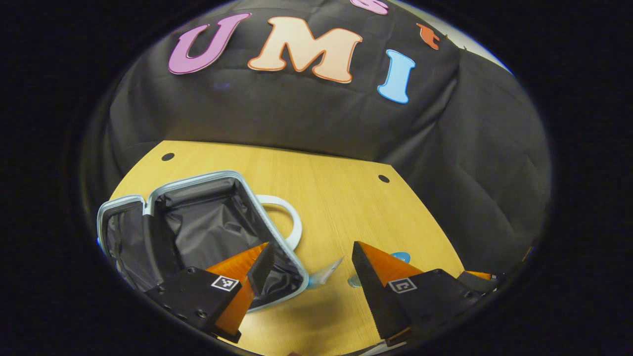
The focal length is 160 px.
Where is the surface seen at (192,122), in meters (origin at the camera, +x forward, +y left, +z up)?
(0.432, 0.475, 0.256)

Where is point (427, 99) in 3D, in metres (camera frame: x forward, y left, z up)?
(0.503, -0.516, 0.427)

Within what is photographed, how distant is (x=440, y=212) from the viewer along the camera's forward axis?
2.174 ft

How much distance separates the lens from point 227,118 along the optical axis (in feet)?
1.525

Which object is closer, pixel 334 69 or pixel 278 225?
pixel 278 225

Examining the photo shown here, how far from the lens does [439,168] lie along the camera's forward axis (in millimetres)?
680

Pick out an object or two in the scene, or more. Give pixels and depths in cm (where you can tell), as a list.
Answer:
- small suitcase (207,222): 25.4 cm
- pale blue tube (324,274)
- wooden table (346,198): 46.3 cm
- blue-capped bottle (399,256)

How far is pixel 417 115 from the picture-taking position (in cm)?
57.6

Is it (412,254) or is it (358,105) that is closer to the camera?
(412,254)

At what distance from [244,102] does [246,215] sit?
1.357 ft

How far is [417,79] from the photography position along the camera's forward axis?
0.431 metres

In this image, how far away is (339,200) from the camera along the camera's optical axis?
0.450 metres

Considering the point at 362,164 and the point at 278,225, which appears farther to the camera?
the point at 362,164

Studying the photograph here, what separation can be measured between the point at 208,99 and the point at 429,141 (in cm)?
105.6

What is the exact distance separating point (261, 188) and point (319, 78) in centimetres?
43.4

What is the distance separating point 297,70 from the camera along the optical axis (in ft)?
1.251

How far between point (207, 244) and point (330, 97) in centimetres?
58.5

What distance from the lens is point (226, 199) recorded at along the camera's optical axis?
324 millimetres
